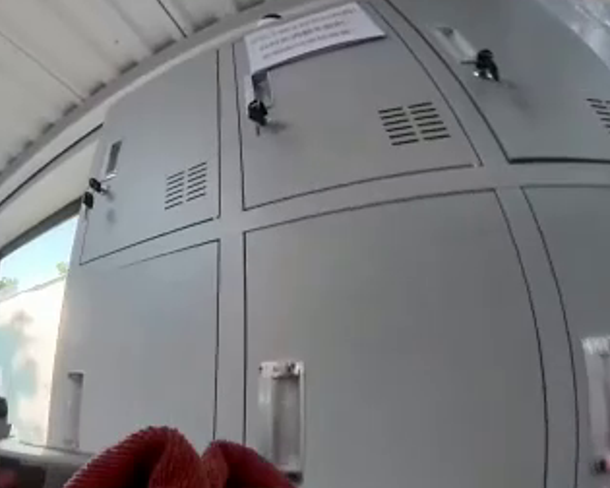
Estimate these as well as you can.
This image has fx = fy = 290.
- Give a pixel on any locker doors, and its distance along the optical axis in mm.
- (399, 349), 247 mm
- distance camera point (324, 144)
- In this image, the depth of point (324, 144) is roughly 374 mm.
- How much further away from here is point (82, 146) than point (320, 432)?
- Point (82, 146) is more remote from the camera than point (320, 432) by 1269 mm.
